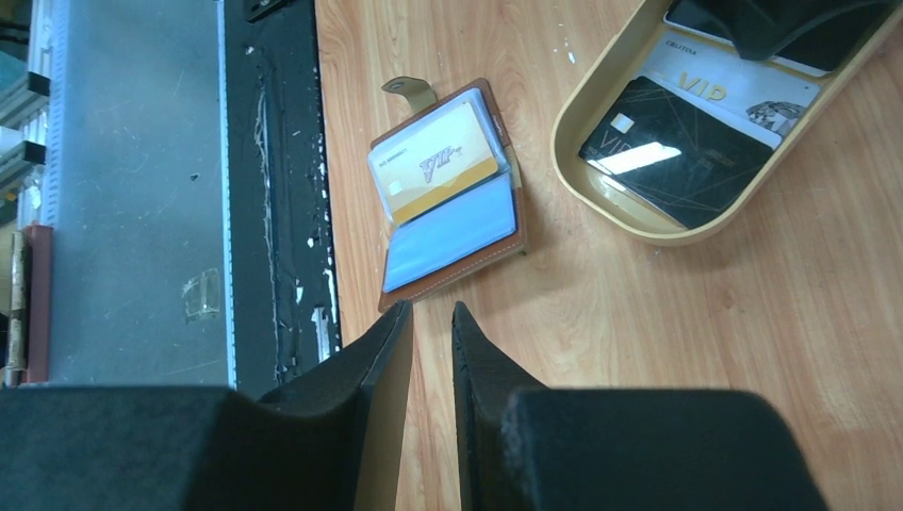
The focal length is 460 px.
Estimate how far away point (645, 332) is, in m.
0.26
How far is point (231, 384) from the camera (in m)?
0.40
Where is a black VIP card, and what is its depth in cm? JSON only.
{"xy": [688, 162], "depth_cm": 24.7}
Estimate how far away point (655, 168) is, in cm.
25.4
